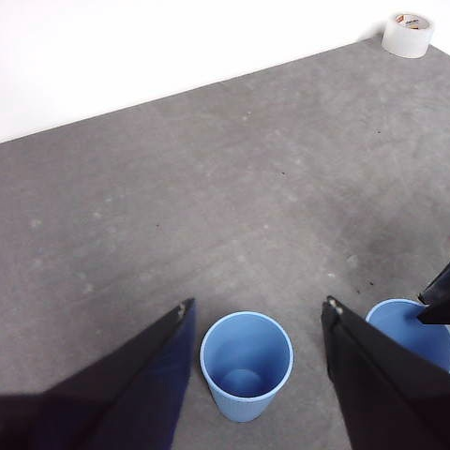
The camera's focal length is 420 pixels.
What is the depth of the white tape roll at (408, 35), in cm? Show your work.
True size ≈ 10.8 cm
Edge pixels: (384, 28), (429, 42)
Size in pixels = √((429 − 384)² + (42 − 28)²) = 47 px
Depth = focal length × true size ÷ size in pixels = 420 × 10.8 ÷ 47 = 96.5 cm
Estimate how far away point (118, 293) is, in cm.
53.4
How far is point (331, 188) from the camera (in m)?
0.694
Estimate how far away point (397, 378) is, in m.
0.083
